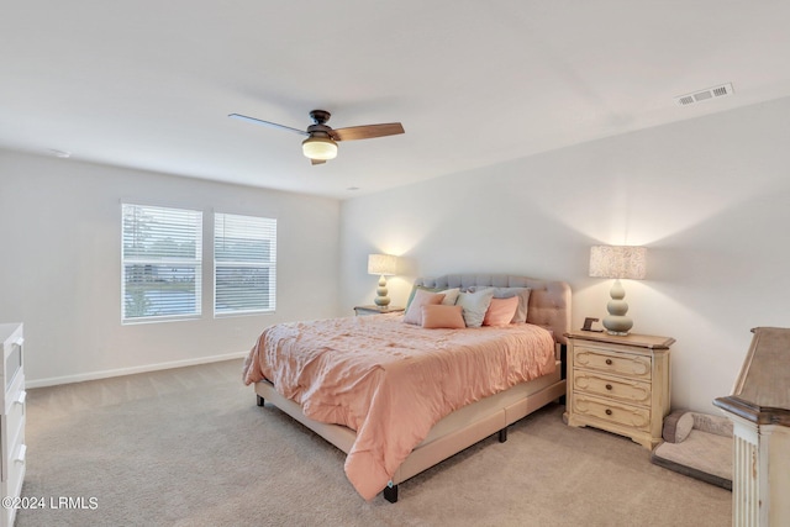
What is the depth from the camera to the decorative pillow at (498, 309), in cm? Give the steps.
Opposite edges: (482, 325), (518, 297)
Actual size across the view ≈ 43.8 cm
Size in the image = √((518 - 482)² + (325 - 297)²) = 46 px
Focal length ≈ 370 px
Distance from the camera = focal length · actual size / size in the image = 370 · 43.8 / 46 = 352.3 cm
